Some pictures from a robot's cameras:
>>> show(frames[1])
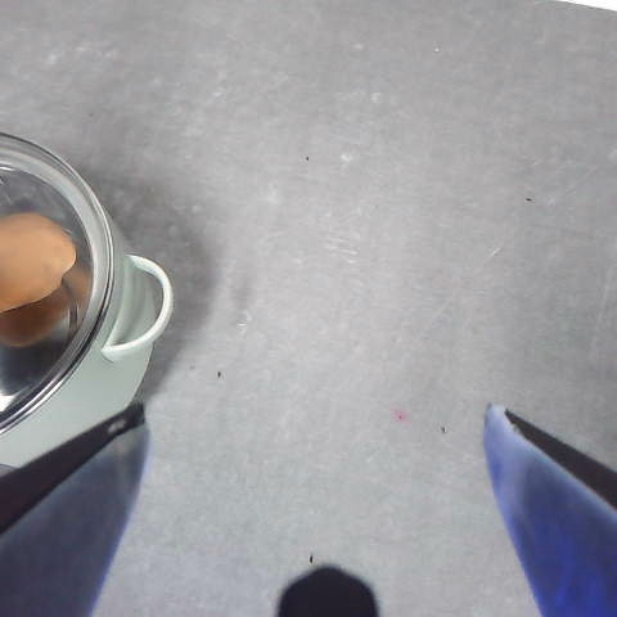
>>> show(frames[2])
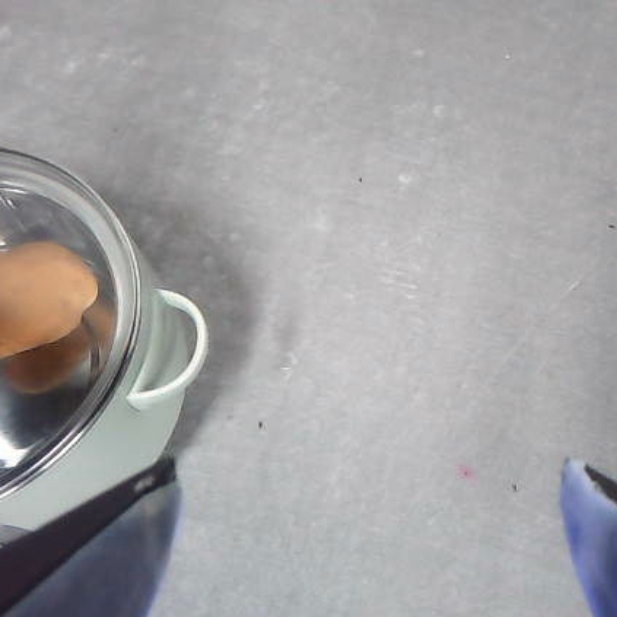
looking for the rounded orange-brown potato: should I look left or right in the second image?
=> Left.
